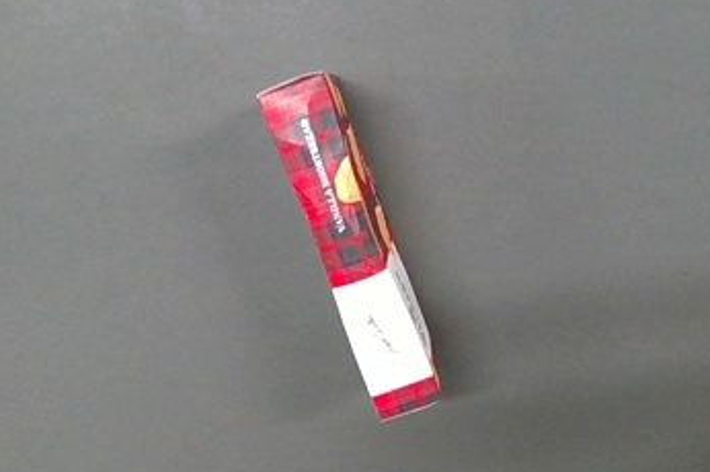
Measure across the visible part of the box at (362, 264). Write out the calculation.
True size ≈ 21.3 cm
Endpoints: (292, 78), (417, 408)
Size in the image = √((417 - 292)² + (408 - 78)²) = 353 px
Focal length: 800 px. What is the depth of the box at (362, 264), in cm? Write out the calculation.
Depth = focal length × true size / size in the image = 800 × 21.3 / 353 = 48.3 cm
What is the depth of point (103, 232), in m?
0.578
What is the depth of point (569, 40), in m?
0.542
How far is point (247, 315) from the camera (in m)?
0.591
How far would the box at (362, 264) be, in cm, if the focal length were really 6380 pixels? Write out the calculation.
Depth = focal length × true size / size in the image = 6380 × 21.3 / 353 = 385.0 cm
